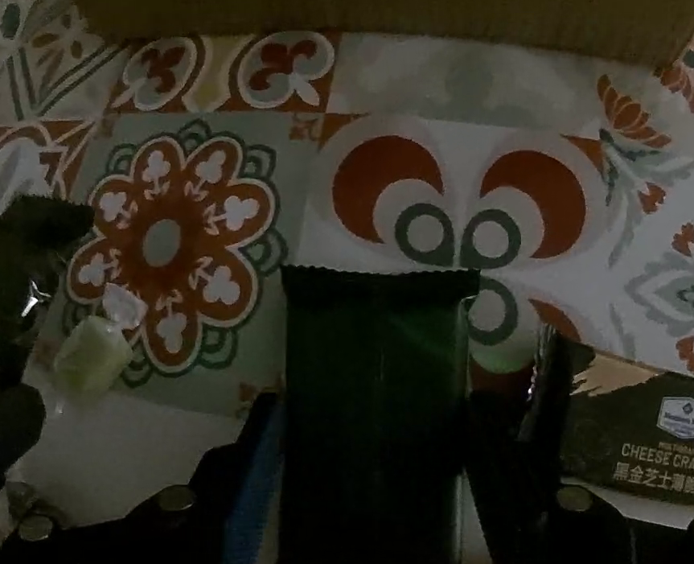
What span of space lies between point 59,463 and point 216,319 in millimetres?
74

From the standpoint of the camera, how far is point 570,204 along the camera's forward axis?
13.5cm

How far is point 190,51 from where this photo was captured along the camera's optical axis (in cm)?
17.0

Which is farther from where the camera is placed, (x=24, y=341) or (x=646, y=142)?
(x=646, y=142)

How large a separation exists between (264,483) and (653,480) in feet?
0.32

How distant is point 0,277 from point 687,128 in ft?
0.71

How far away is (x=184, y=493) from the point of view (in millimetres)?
77

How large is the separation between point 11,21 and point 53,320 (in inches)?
7.56

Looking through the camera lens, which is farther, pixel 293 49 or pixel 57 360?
pixel 293 49

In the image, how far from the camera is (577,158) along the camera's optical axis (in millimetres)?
139

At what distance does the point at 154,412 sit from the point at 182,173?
0.08 m

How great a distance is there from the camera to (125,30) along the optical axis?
167 millimetres

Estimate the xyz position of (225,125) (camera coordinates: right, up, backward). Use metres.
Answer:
(-0.041, 0.052, -0.158)

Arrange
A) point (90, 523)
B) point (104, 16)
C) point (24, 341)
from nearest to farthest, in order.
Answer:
point (24, 341) < point (90, 523) < point (104, 16)

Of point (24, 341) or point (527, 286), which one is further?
point (527, 286)

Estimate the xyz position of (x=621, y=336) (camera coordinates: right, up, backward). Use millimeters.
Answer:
(76, -16, -123)

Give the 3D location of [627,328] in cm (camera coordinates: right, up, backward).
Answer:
(7.9, -1.4, -12.3)

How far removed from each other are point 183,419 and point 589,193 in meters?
0.14

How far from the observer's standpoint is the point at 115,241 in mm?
152

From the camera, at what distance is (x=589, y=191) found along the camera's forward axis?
13.6cm

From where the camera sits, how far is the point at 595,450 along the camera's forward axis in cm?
10.7

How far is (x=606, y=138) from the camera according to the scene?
0.457 ft

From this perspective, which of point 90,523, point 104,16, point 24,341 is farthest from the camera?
point 104,16
